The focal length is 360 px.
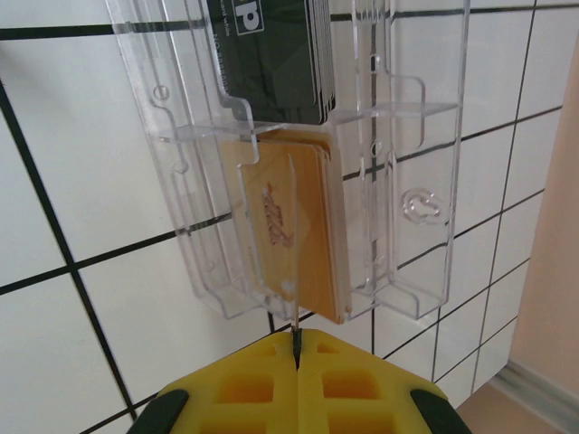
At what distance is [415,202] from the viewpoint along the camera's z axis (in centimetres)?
30.3

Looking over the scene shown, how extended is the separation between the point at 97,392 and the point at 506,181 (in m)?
0.41

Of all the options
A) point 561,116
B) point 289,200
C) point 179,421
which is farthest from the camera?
point 561,116

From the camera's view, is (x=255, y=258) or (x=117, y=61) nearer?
(x=117, y=61)

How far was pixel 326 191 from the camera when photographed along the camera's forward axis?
0.14 meters

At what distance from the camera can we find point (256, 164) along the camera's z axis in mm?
155

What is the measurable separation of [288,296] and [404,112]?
16.8 cm

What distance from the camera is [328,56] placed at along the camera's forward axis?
123 millimetres

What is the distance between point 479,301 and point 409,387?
1.417 feet

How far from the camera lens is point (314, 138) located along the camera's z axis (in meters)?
0.14

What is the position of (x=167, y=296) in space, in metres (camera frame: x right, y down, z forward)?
(-0.069, 0.043, 0.202)

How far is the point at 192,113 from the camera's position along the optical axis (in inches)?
7.02

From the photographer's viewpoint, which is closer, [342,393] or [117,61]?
[342,393]

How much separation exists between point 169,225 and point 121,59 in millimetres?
82

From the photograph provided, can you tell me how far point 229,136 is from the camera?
0.16 meters

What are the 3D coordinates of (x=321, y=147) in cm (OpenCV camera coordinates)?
(1.2, -2.8, 13.6)

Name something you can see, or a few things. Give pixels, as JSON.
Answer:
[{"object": "thin card", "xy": [297, 319]}]

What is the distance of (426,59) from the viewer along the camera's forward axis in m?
0.26
